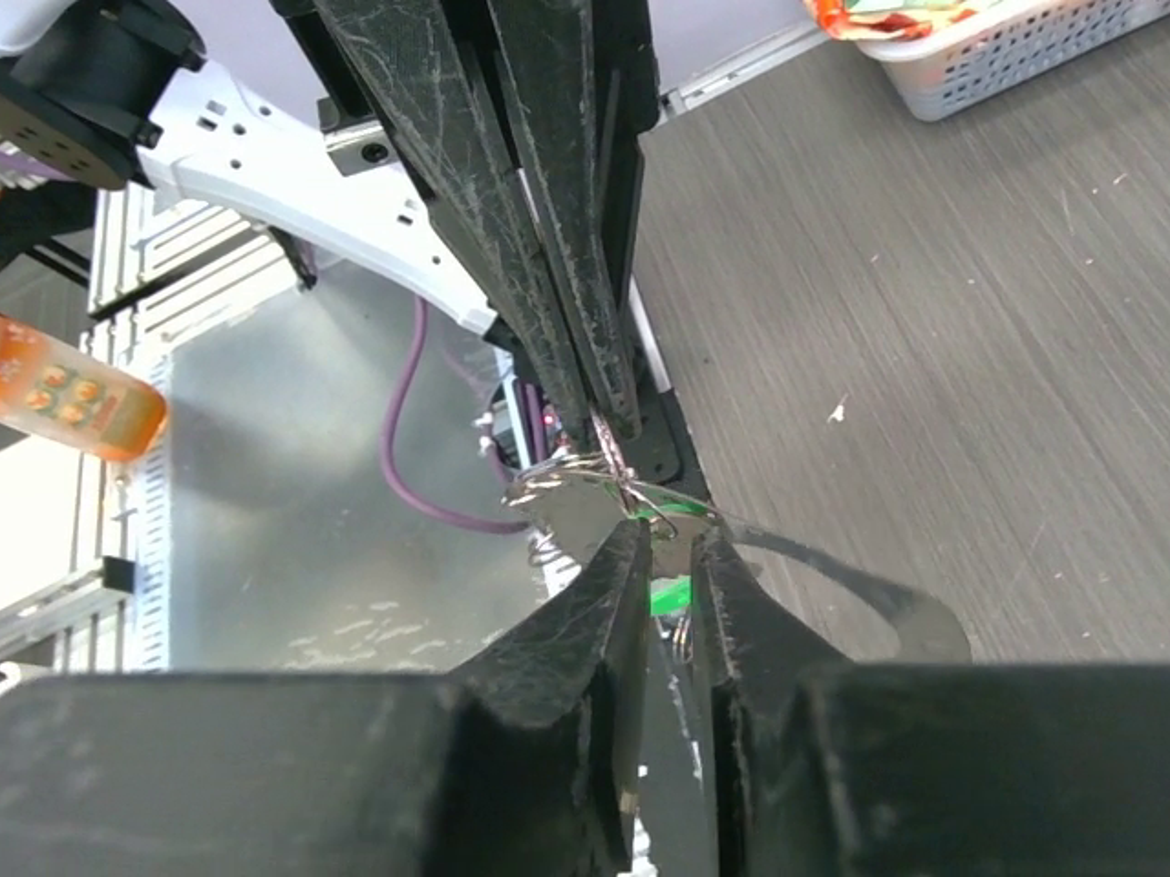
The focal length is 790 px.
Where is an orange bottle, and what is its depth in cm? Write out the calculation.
Pixel: (0, 369)
Edges: (19, 427), (53, 339)
Size in the image = √((53 − 19)² + (427 − 339)²) = 94 px
Physical size ≈ 7.7 cm
Depth = focal length × physical size / size in the image = 790 × 7.7 / 94 = 64.7 cm
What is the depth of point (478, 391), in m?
0.634
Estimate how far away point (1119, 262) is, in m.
0.504
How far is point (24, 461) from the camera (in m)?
0.794
